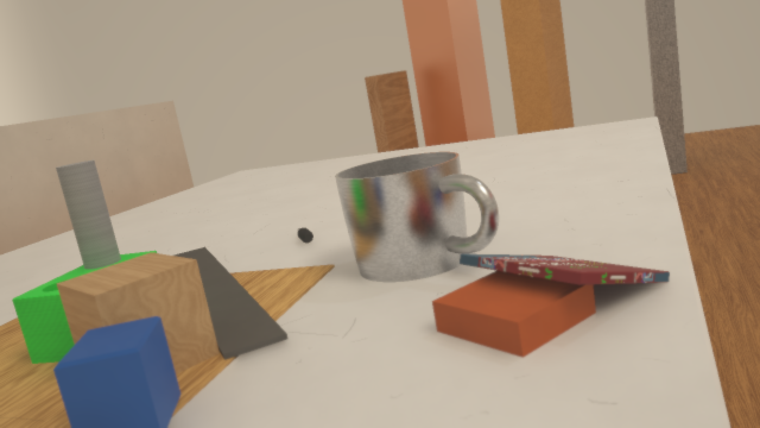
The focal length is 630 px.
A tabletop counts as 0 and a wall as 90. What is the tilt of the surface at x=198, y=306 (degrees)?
90
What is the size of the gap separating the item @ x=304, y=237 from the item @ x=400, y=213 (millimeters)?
89
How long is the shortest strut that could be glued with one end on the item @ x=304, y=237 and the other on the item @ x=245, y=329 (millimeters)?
68
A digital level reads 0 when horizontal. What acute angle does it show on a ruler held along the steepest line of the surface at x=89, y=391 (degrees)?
90
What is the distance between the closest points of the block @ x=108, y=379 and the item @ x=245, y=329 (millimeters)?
34
